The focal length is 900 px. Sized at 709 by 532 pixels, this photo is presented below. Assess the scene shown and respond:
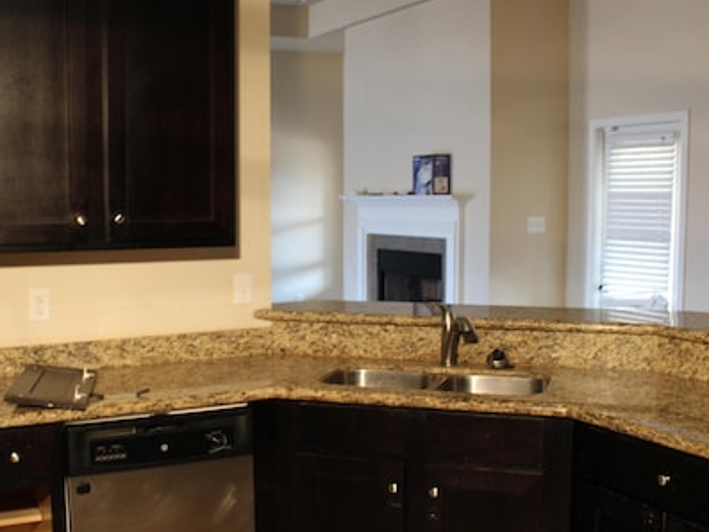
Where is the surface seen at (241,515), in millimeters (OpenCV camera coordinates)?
(-368, 816, 2894)

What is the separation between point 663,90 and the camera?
19.2ft

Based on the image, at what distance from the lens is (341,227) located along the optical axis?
9.65 metres

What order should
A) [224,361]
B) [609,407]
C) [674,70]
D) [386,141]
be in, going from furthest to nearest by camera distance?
[386,141]
[674,70]
[224,361]
[609,407]

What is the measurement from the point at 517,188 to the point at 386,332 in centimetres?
315

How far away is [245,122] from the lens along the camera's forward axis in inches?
137

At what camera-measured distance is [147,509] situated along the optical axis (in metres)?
2.73

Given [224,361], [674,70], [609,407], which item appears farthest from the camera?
[674,70]

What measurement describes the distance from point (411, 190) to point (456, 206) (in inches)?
21.7

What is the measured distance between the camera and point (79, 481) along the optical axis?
2627 mm

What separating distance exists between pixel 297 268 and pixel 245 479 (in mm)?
6532

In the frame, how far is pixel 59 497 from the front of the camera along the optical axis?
8.64 ft

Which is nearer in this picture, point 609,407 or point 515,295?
point 609,407

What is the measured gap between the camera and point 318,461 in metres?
2.96

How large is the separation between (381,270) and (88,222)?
4.87 meters

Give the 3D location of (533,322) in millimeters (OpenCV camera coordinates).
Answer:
(652, 208, 3370)

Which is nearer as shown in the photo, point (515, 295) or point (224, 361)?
point (224, 361)

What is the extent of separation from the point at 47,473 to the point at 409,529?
116 cm

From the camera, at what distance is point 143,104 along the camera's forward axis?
301 cm

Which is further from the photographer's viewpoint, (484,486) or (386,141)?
(386,141)

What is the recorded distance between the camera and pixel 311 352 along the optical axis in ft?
11.5

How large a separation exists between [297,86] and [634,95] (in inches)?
159

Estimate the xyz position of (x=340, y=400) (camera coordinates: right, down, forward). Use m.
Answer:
(-0.05, 0.44, 2.90)
